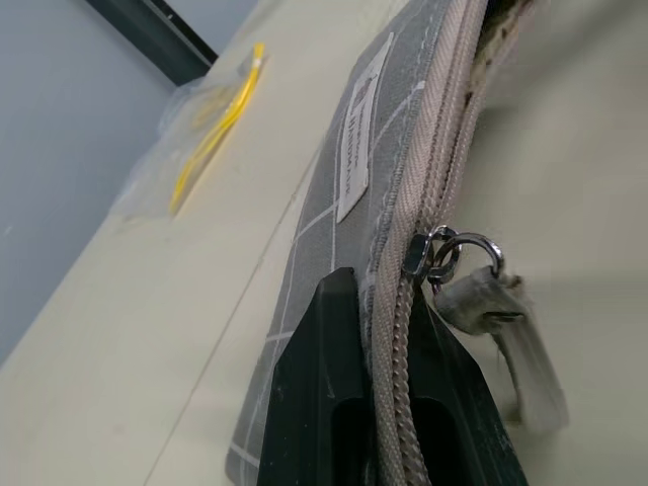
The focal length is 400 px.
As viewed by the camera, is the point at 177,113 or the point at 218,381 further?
the point at 177,113

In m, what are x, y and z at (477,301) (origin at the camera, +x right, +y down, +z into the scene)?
(0.029, 0.011, 0.075)

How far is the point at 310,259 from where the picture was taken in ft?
0.455

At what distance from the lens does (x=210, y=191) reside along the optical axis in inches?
13.80

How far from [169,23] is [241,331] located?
2.564ft

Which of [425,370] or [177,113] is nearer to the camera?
[425,370]

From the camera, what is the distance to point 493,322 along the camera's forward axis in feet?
0.259

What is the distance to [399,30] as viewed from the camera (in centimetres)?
12.2

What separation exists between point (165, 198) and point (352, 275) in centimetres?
37.6

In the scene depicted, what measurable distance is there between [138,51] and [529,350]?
0.988 m

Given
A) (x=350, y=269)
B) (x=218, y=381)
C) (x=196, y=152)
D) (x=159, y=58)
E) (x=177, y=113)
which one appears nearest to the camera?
(x=350, y=269)

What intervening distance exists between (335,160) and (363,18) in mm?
258

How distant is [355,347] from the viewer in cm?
6.5

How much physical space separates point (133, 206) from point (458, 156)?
46.8cm

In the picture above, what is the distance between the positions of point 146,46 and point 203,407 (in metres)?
0.873

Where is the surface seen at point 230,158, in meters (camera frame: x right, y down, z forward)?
(-0.083, -0.078, 0.363)

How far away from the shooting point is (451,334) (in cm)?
6.8

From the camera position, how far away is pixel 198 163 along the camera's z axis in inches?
15.76

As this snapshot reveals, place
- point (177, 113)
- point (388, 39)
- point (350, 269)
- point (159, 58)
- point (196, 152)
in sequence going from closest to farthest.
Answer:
point (350, 269), point (388, 39), point (196, 152), point (177, 113), point (159, 58)

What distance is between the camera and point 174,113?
59.4cm

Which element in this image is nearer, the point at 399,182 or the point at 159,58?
the point at 399,182

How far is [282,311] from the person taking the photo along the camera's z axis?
158 mm

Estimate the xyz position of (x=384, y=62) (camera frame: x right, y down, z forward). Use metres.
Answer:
(0.020, -0.058, 0.127)
